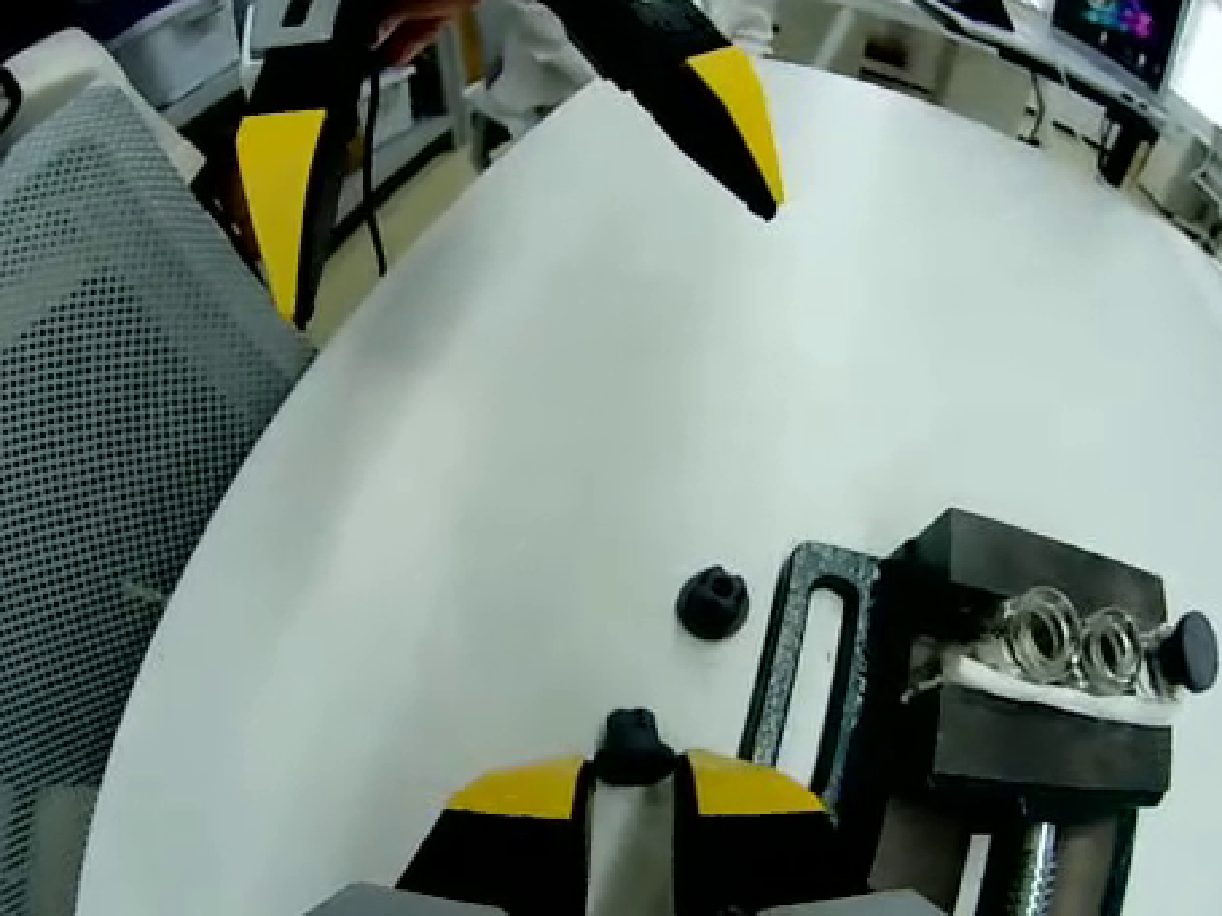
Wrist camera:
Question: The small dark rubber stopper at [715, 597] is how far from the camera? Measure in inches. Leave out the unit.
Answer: 5.4

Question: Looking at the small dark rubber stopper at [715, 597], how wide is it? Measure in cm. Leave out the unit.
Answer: 1.8

